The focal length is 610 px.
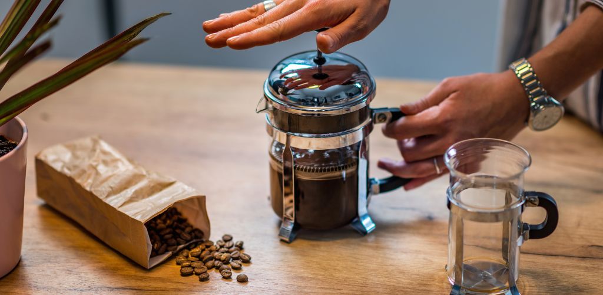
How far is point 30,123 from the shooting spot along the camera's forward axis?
1335 mm

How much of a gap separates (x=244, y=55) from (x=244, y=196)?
5.43ft

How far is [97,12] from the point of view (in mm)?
2379

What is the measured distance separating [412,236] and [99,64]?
1.75ft

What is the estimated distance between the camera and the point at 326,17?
86 centimetres

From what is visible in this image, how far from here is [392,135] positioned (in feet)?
3.26

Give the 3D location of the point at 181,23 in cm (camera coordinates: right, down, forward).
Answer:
(-50, -52, 258)

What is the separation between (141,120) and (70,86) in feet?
0.96

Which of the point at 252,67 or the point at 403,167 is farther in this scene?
the point at 252,67

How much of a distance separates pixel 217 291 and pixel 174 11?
6.29 ft

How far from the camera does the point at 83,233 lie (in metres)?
0.97

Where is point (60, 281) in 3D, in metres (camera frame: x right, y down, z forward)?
(-0.34, 0.19, 0.86)

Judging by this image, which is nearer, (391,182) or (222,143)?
(391,182)

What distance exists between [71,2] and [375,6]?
62.8 inches

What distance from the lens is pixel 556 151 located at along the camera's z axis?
1187mm

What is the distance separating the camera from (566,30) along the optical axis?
101 centimetres

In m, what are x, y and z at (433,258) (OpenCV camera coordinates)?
(0.19, 0.16, 0.90)

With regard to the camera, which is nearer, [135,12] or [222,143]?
[222,143]

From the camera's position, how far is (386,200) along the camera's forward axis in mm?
1058

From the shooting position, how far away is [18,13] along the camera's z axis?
764 millimetres

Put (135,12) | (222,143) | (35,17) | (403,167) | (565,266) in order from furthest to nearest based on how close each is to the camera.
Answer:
(135,12)
(35,17)
(222,143)
(403,167)
(565,266)

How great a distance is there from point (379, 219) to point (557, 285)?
11.3 inches

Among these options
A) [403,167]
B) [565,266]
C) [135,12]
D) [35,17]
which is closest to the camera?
[565,266]
